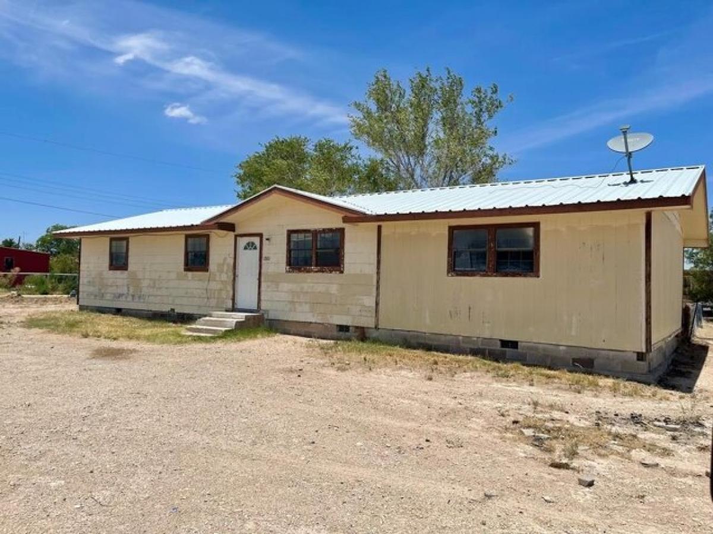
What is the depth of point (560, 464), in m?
4.500
